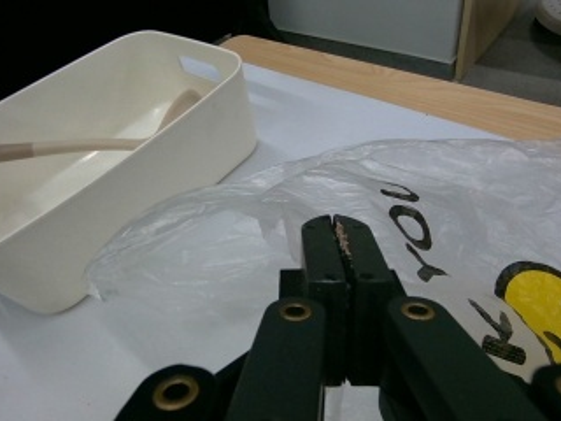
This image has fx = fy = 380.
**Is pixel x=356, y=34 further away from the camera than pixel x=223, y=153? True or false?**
true

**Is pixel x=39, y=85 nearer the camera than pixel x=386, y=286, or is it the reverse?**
pixel x=386, y=286

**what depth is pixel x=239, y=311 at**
roughly 11.1 inches

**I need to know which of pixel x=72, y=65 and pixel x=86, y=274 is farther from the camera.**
pixel x=72, y=65

